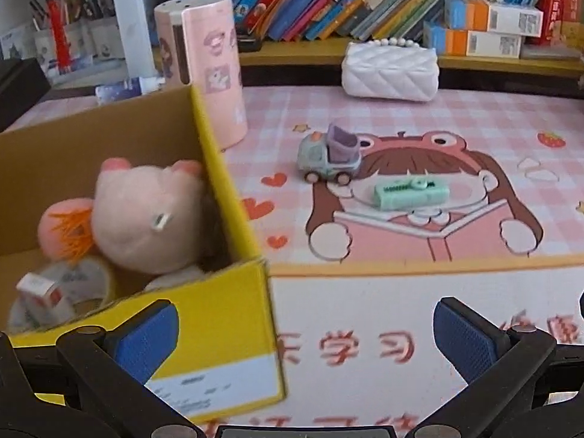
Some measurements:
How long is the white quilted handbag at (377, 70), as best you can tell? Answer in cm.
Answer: 12.3
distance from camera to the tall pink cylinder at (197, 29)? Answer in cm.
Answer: 40.6
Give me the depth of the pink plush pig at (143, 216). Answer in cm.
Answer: 25.5
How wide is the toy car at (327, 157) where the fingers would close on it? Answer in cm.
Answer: 5.9
